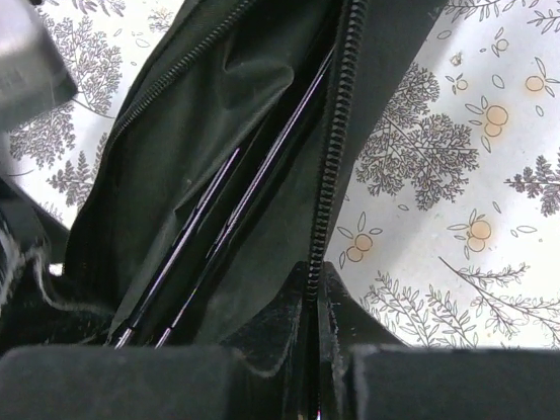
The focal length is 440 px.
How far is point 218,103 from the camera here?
0.636 ft

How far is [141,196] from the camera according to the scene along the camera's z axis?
21.3cm

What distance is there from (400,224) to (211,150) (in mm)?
105

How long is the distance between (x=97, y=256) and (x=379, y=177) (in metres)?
0.15

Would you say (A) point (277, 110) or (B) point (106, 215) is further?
(B) point (106, 215)

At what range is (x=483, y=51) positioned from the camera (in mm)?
223

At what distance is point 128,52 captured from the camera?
294 millimetres

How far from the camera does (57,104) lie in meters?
0.14

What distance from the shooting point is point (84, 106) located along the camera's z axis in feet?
0.99

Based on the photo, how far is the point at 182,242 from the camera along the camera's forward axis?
202mm

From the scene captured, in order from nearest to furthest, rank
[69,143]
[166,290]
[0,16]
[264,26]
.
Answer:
[0,16], [264,26], [166,290], [69,143]

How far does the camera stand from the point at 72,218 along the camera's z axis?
0.975 ft

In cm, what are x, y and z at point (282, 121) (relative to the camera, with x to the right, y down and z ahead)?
(0.1, -3.8, 19.1)

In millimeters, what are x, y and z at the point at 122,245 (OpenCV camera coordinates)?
(-78, 18, 224)

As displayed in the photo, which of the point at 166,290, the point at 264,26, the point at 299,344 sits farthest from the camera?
the point at 166,290

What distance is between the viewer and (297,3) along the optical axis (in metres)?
0.18

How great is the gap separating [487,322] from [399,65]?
14.0 centimetres

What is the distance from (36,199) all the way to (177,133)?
16.3 cm

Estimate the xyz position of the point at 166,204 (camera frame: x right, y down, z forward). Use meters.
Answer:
(-0.053, -0.002, 0.213)

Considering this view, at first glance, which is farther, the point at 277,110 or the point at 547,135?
the point at 547,135

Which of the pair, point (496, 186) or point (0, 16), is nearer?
point (0, 16)

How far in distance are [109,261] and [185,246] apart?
0.163 feet

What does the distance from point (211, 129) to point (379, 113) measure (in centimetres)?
9.2
